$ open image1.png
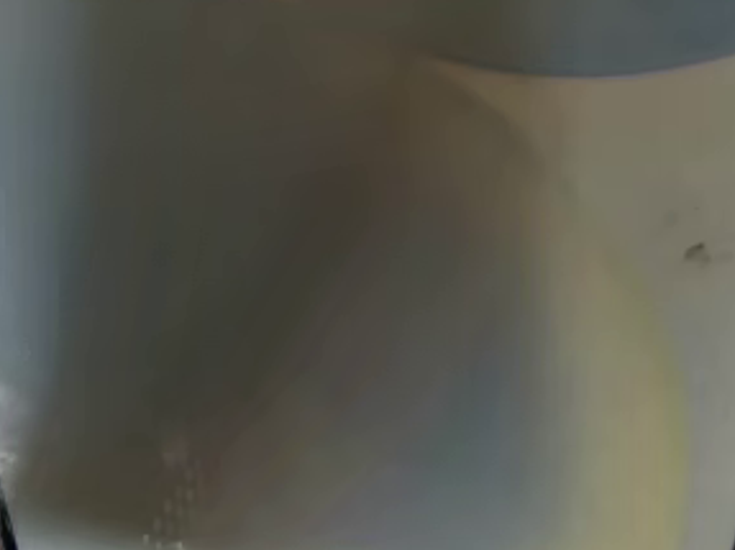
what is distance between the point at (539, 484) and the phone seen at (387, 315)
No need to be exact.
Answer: 22 mm
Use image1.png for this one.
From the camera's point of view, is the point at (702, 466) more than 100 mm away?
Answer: nope
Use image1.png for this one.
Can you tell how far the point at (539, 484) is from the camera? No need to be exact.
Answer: 77 mm
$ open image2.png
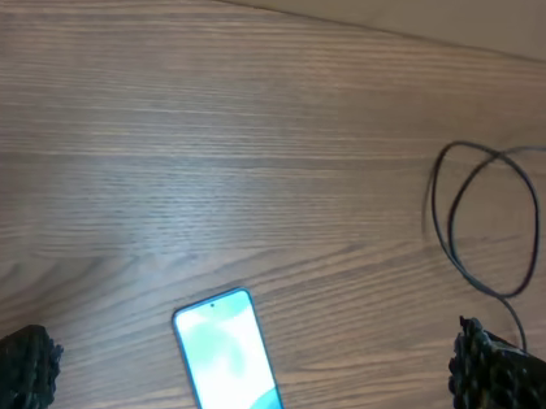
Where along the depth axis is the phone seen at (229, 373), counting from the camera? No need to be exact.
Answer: 389 mm
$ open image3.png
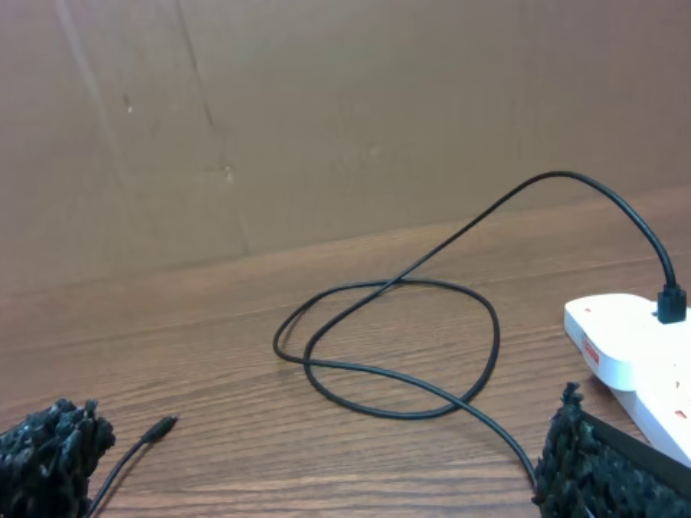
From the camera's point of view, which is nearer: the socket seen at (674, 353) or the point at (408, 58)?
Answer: the socket seen at (674, 353)
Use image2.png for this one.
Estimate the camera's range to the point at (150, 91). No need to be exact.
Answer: 390 mm
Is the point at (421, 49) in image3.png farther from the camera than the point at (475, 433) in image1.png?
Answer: yep
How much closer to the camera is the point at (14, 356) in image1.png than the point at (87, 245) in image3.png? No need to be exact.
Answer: 578 mm
